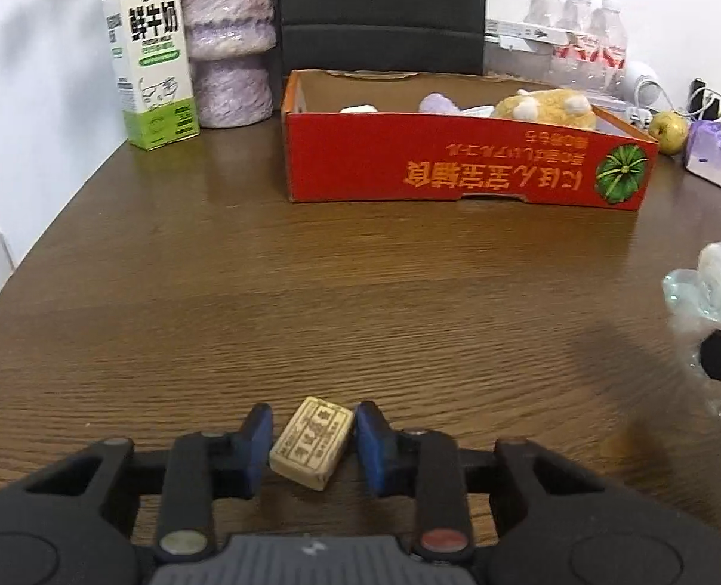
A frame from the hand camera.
[request] depth of the small tan block at pixel <313, 447>
Answer in inches. Tell me briefly.
[reply] Close to 5.8 inches.
[request] Tell me the distance between the camera and pixel <90, 23>. Answer in inches. Answer in a sentence.
[reply] Its depth is about 18.9 inches.
[request] Work out how far pixel <644, 288> is from the camera's viewpoint. Answer in inches. Tell me briefly.
[reply] Roughly 10.4 inches from the viewpoint.
[request] Work out whether pixel <666, 117> or pixel <437, 231> is the more distant one. Answer in a sentence.
[reply] Pixel <666, 117> is further.
[request] Say which is more distant from the camera: pixel <90, 344> or pixel <228, 17>. Answer in a sentence.
[reply] That's pixel <228, 17>.
[request] camera to pixel <357, 299> distance pls
Answer in inches. Answer in a sentence.
[reply] The camera is 9.6 inches from pixel <357, 299>.
[request] What's the spatial distance between pixel <357, 299> and the small tan block at pixel <313, 447> (inches)? Tell me briefly.
[reply] Roughly 4.3 inches in a straight line.
[request] How far is it from pixel <666, 117> over to pixel <90, 23> (inches)? Tell me briefly.
[reply] Around 34.6 inches, point to point.
